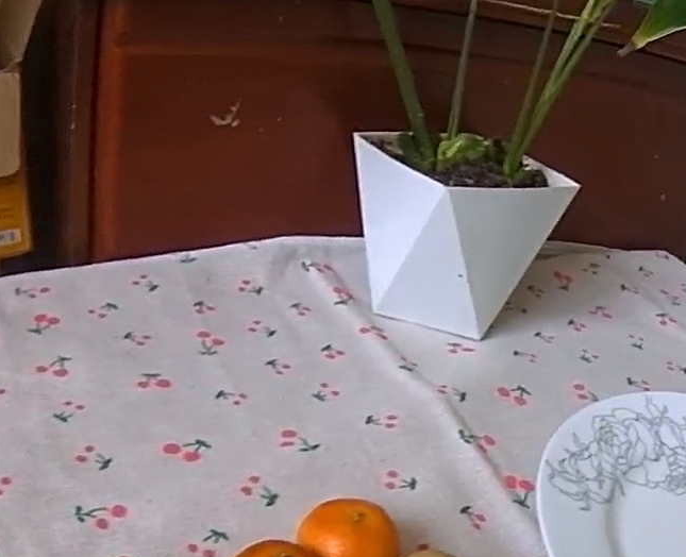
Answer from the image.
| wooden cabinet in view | True. |
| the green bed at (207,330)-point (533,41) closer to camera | Not found. |
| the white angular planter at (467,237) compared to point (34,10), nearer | The white angular planter at (467,237). |
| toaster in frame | False. |
